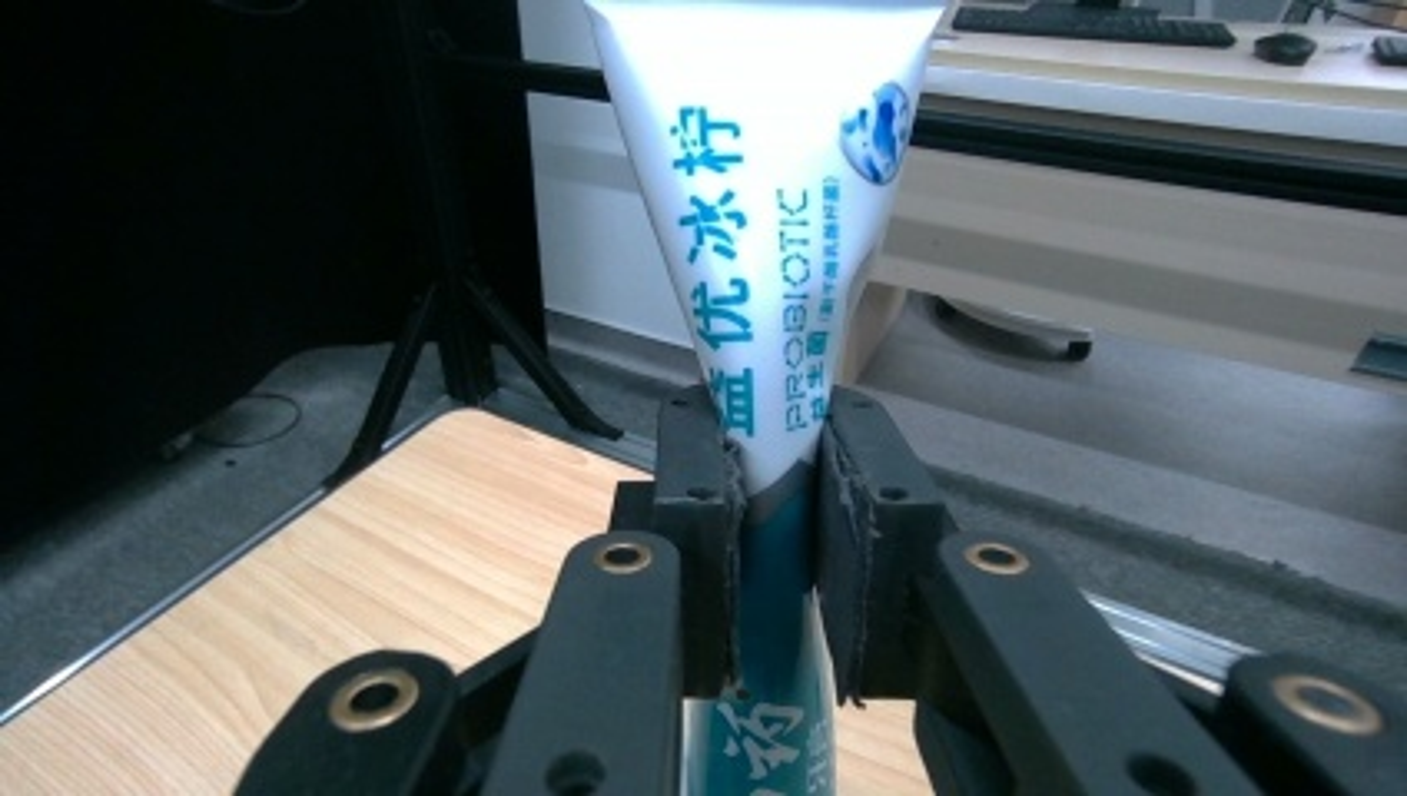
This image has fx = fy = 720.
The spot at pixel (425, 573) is 0 mm above the work surface.
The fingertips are 265 mm off the work surface.
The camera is 333 mm above the work surface.
